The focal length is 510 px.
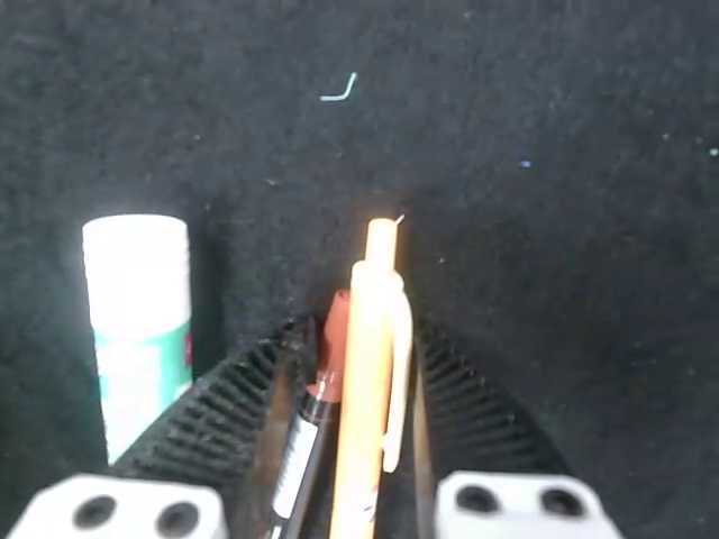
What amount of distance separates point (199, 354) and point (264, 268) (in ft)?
0.094

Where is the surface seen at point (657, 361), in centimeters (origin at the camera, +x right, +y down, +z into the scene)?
(7.3, 2.4, 12.3)

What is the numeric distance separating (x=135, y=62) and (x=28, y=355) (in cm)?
7.7

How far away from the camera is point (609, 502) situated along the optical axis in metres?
0.138

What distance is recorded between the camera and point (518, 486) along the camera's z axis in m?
0.079

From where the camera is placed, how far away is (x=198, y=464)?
8.7 centimetres

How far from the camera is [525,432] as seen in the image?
0.093 m

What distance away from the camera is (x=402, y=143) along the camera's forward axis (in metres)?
0.107

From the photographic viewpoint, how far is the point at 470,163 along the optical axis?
0.108m

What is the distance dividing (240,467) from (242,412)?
1.2 centimetres

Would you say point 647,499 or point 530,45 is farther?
point 647,499

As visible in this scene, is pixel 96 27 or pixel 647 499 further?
pixel 647 499

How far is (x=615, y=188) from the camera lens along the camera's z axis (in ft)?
0.359

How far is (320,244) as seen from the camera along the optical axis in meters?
0.115

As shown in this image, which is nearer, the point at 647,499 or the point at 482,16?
the point at 482,16

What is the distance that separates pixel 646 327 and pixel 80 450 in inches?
5.77

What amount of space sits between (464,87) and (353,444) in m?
0.085

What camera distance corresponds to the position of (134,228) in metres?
0.107

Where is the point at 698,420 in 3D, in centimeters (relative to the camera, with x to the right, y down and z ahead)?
(8.7, 4.0, 12.8)

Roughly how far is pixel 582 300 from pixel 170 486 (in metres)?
0.094

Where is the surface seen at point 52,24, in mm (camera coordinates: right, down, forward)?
(-60, -48, 102)
